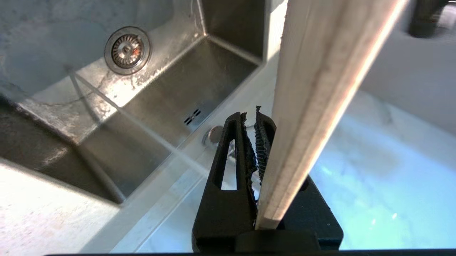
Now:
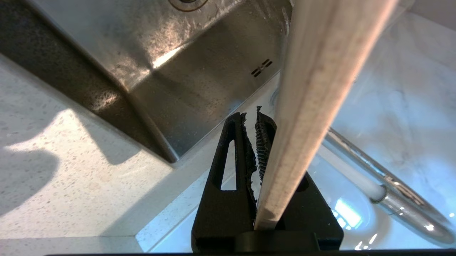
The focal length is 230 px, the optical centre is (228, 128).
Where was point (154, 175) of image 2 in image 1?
[102, 216]
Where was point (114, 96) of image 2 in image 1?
[63, 150]
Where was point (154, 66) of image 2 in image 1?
[101, 120]
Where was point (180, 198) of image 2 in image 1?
[130, 234]
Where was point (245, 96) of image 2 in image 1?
[180, 141]
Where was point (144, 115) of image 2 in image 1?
[93, 164]
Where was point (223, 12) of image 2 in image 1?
[160, 71]
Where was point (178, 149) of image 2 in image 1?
[124, 191]
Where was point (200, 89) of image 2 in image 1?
[143, 137]
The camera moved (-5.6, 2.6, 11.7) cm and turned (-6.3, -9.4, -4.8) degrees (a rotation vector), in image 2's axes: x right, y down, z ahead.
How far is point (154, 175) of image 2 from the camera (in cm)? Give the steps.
Same point in image 1: (102, 216)
Lens distortion: small
With the camera's turn undone = (102, 216) rotated by (6.3, 9.4, 4.8) degrees = (145, 175)
Shift in x = 145 - 154 = -9 px, too small to triangulate
Estimated depth ~ 36.3 cm
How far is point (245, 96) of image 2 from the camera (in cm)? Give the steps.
Same point in image 1: (180, 141)
Lens distortion: small
With the camera's turn undone = (180, 141) rotated by (6.3, 9.4, 4.8) degrees = (219, 113)
Shift in x = 219 - 245 = -26 px
Pixels from centre = 219 - 228 = -9 px
Depth = (focal length * move right - pixels from centre * move ahead) / shift = (230 * (-5.6) - (-9) * 11.7) / (-26) = (-1288 - (-105.3)) / (-26) = -1182.7 / (-26) = 45.5 cm
